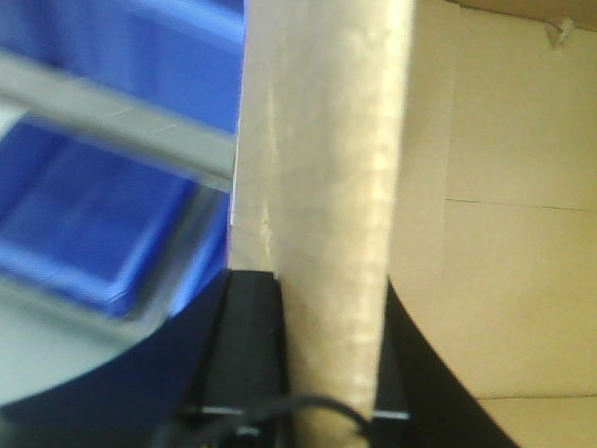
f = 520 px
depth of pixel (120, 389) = 66 mm
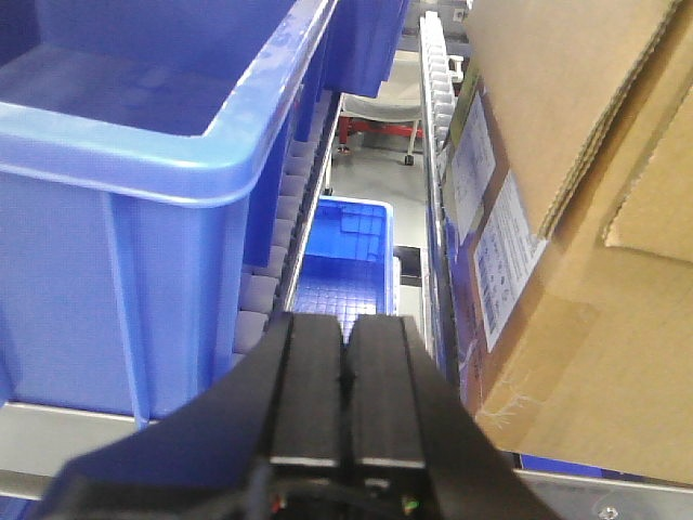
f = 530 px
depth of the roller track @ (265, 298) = 365 mm
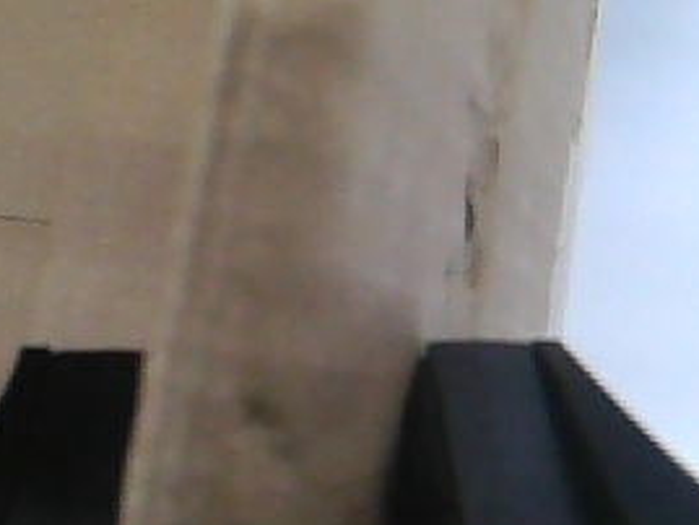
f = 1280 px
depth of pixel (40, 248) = 351 mm
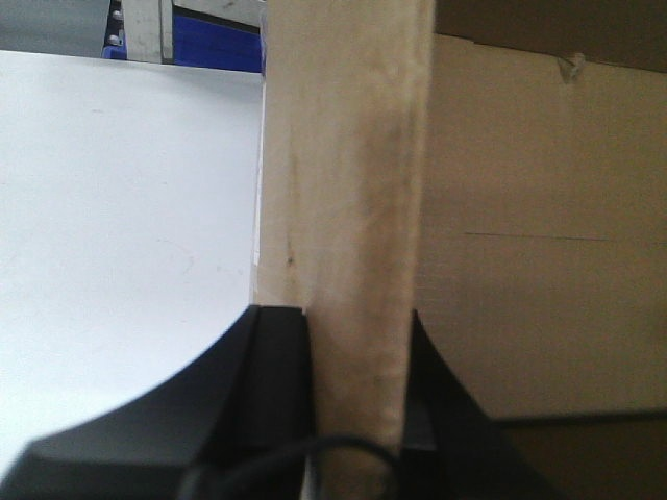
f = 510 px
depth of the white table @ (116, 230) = 578 mm
